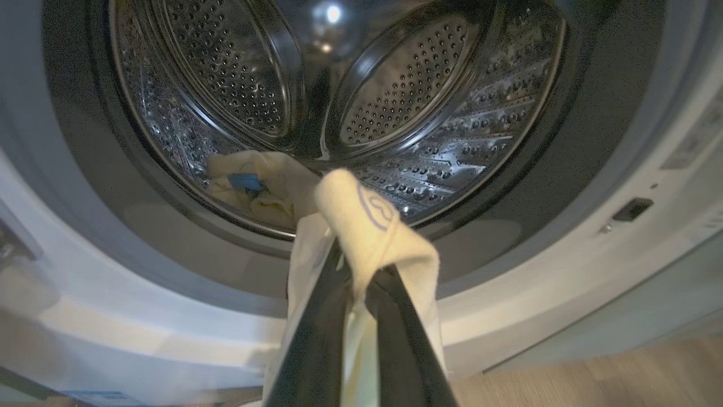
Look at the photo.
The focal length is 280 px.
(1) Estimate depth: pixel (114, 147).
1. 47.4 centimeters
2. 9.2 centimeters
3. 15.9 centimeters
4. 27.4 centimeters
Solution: 3
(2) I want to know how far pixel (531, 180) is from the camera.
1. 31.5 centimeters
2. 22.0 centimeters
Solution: 2
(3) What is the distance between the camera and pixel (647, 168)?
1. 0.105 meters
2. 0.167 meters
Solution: 2
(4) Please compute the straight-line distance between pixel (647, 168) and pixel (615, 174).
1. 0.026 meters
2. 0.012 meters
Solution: 1
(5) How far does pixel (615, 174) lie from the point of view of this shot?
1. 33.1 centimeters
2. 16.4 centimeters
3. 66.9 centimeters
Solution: 2
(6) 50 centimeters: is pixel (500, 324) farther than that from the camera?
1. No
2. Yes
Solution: 1
